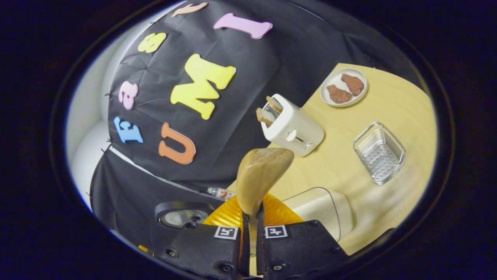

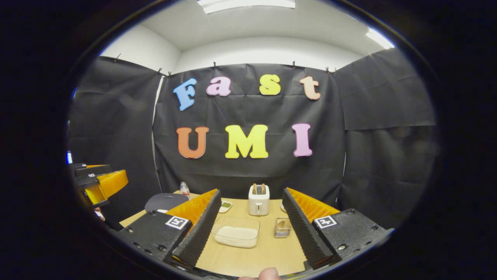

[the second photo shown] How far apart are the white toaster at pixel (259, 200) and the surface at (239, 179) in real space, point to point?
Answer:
39.0 centimeters.
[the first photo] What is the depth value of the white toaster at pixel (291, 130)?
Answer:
31.6 centimeters.
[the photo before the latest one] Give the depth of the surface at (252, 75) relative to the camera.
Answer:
53.4 centimeters.
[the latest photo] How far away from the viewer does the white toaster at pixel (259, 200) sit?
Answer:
63.2 centimeters.
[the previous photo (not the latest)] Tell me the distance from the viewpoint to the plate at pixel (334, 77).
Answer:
34.6 centimeters.
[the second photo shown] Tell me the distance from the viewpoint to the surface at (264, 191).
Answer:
74.8 centimeters.
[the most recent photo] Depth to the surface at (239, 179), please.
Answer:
99.6 centimeters.
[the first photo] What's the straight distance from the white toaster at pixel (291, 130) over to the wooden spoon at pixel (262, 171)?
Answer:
26.5 centimeters.
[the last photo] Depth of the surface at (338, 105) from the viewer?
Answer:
101.2 centimeters.
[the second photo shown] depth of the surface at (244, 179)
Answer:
99.4 centimeters.
